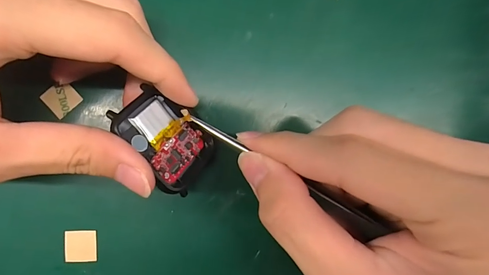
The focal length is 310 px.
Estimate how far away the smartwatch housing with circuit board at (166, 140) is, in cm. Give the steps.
Endpoints: (106, 111), (187, 194)
Physical size ~ 5.2 cm
Apparent size = sqrt((187 - 106)**2 + (194 - 111)**2) = 116 px
Distance from the camera = focal length * physical size / apparent size = 310 * 5.2 / 116 = 13.9 cm
